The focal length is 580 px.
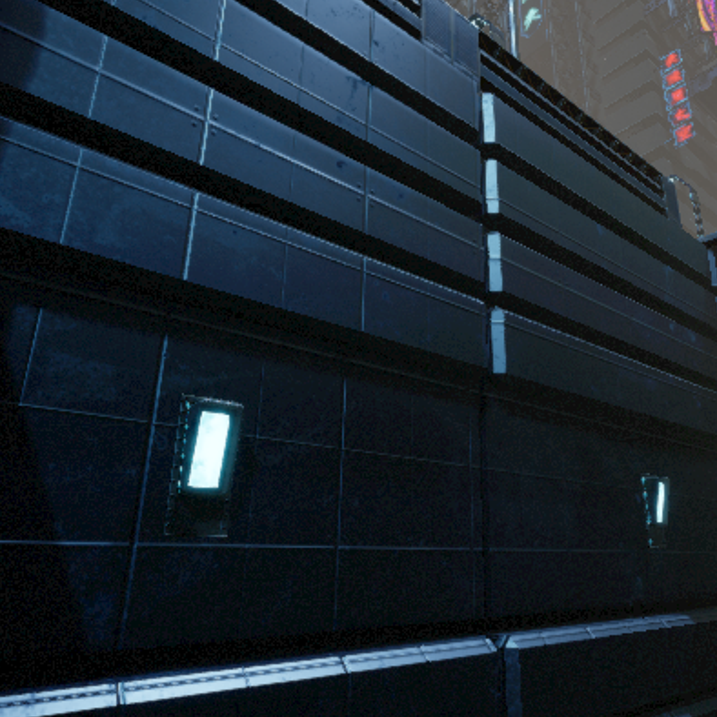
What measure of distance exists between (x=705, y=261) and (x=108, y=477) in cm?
1013

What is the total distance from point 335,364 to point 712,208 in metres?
50.5

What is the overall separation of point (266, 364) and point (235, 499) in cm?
101

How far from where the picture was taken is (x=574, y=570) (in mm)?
6141

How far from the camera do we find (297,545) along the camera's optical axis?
429cm

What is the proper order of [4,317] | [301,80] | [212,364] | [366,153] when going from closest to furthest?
[4,317] → [212,364] → [301,80] → [366,153]

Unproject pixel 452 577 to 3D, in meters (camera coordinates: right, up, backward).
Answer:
(0.83, -1.92, -5.10)

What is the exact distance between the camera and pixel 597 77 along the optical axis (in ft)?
155

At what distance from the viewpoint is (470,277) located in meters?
5.85

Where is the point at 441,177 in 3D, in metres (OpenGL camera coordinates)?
(0.86, 1.87, -5.93)

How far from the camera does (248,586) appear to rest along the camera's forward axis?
4008 mm

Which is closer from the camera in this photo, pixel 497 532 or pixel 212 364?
pixel 212 364

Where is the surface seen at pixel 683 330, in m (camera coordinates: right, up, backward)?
(4.98, 0.44, -8.69)

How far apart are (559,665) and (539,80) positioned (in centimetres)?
767

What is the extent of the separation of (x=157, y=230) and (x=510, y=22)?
13690 mm

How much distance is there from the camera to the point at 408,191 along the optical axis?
557cm

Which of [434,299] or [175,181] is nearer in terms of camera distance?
[175,181]

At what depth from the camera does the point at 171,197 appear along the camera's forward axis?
13.3 feet

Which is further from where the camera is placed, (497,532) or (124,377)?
(497,532)

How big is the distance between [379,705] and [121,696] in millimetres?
1799

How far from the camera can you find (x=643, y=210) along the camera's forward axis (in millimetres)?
8785

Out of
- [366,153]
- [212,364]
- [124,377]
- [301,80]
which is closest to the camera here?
[124,377]

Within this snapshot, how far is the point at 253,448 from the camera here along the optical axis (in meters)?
4.25
